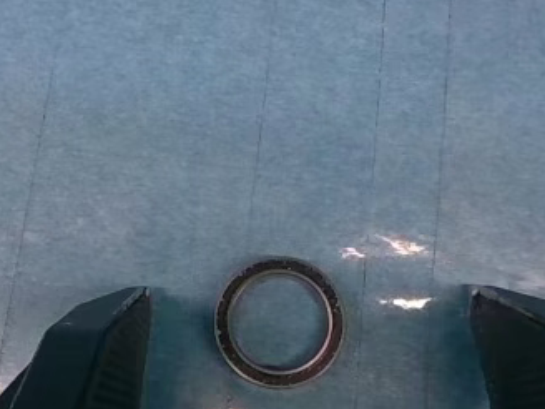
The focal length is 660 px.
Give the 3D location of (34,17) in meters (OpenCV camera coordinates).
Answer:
(-0.045, -0.036, 0.123)

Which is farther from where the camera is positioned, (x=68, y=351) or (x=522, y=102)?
(x=522, y=102)

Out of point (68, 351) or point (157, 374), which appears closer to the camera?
point (68, 351)

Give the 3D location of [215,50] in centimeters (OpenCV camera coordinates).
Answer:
(-1.1, -2.8, 12.3)

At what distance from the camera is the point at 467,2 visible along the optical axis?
0.418 ft

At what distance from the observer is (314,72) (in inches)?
4.80

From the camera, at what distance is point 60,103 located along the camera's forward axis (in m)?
0.119

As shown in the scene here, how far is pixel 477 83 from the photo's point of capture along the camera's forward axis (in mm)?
123

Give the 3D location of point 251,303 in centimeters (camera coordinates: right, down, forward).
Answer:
(-0.4, 1.7, 11.0)

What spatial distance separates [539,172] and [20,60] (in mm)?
97

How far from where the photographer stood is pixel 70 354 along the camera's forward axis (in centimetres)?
7.4

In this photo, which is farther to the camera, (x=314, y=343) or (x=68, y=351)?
(x=314, y=343)

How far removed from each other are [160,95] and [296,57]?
0.026 meters

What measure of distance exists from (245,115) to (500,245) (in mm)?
50

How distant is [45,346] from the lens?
3.08 inches

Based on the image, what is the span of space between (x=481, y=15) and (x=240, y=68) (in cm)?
4.7

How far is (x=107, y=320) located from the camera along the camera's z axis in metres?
0.084

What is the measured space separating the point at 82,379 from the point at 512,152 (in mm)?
86

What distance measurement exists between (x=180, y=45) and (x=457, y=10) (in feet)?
0.172

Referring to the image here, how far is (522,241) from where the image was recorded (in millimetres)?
116

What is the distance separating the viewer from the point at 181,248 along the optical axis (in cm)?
11.2
